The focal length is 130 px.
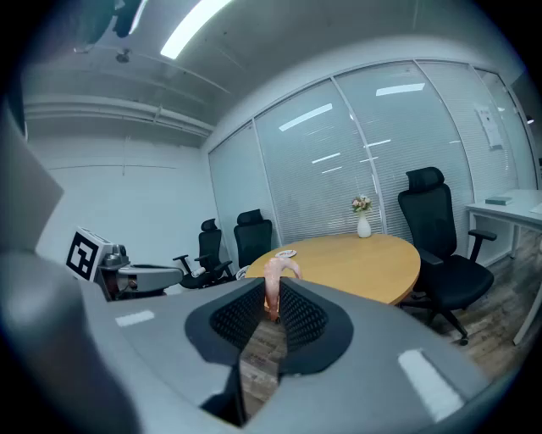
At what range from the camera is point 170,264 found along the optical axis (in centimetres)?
146.8

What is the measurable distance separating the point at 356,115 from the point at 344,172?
0.58 meters

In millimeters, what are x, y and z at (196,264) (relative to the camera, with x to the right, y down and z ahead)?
(-1178, 791, 1748)

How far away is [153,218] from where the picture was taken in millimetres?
1422

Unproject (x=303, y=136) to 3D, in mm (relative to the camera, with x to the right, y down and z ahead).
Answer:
(325, -806, 1190)

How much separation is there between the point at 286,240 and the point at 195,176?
74.25 inches

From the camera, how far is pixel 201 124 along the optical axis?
1.69 meters

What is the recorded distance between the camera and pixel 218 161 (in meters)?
1.92

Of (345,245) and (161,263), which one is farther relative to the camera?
(161,263)

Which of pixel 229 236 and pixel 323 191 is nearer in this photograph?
pixel 323 191

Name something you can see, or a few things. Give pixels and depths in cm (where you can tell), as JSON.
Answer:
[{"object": "pink shrimp", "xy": [275, 282]}, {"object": "plate", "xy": [285, 253], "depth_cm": 89.7}]

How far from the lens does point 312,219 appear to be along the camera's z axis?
1263mm

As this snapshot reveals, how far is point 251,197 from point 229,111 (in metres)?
1.54

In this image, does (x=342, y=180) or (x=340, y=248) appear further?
(x=342, y=180)

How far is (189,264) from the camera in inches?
65.68

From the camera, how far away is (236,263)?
196.8 centimetres

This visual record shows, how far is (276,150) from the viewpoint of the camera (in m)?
1.38

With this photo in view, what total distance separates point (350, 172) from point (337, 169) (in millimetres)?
118
